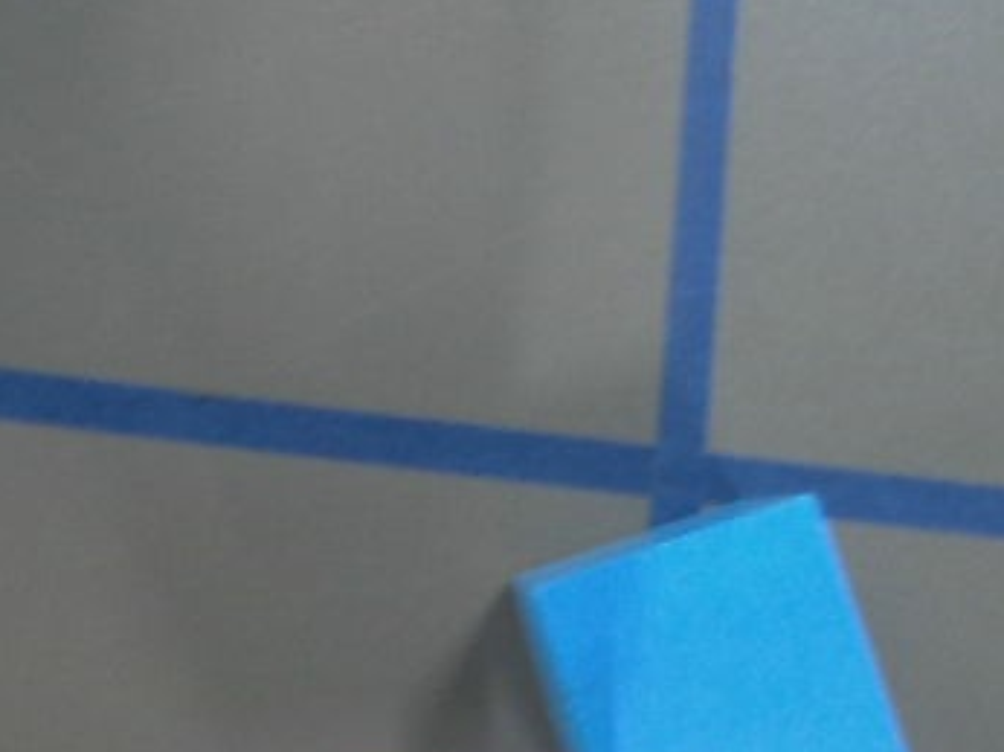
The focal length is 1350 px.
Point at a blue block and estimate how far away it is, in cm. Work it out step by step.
Location: (703, 643)
Edges: (563, 742), (866, 641)
Apparent span = √((866 − 563)² + (742 − 641)²) = 319 px
Real span ≈ 5.2 cm
Depth = focal length × real span ÷ apparent span = 1350 × 5.2 ÷ 319 = 22.0 cm
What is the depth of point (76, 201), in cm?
27.3
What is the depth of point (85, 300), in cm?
26.9
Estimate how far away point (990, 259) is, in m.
0.272
